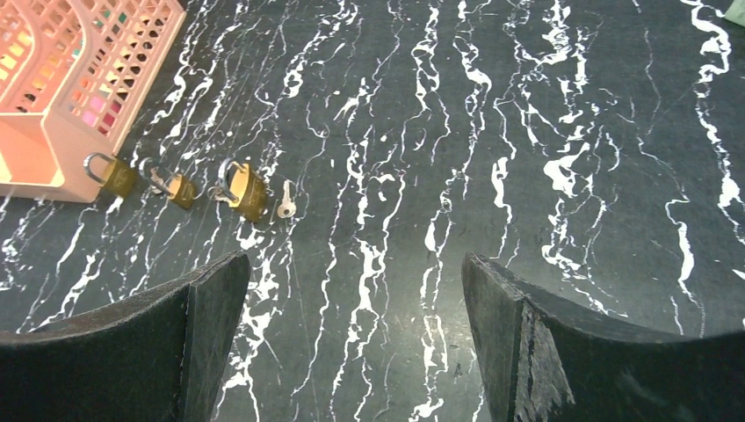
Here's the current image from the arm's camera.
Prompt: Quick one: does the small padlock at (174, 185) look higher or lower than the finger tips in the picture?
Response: Higher

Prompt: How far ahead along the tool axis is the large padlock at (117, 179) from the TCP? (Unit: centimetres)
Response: 23.0 cm

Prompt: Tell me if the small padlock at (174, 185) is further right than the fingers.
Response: No

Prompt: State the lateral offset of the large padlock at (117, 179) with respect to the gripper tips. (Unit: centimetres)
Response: 28.2 cm to the left

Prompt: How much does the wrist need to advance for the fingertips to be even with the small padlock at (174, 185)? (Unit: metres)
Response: 0.203 m

